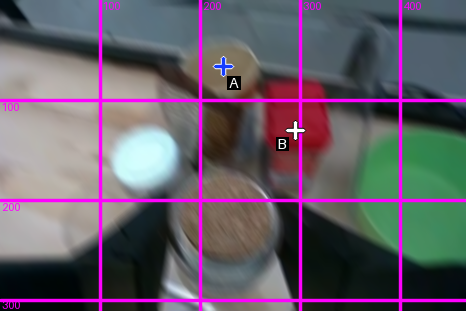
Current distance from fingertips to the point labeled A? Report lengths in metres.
0.135 m
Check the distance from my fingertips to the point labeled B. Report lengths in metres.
0.127 m
